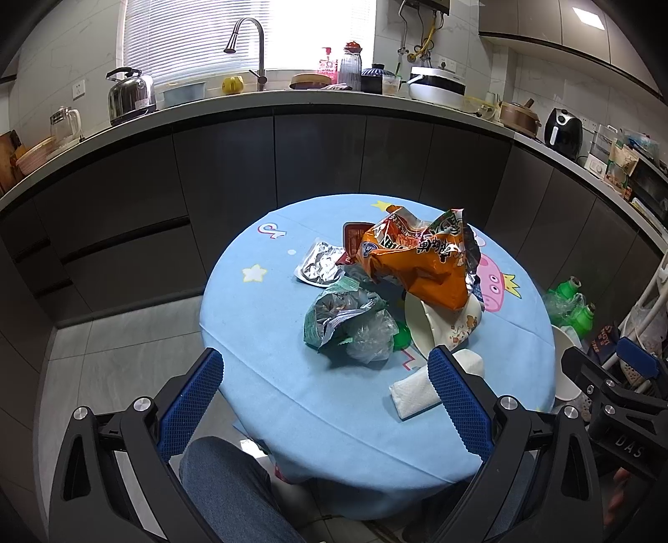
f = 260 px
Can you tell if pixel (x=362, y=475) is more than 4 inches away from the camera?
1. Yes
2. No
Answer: 1
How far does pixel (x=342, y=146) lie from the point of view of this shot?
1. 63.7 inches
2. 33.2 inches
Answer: 2
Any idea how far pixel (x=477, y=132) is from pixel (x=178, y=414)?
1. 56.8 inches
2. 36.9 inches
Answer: 1
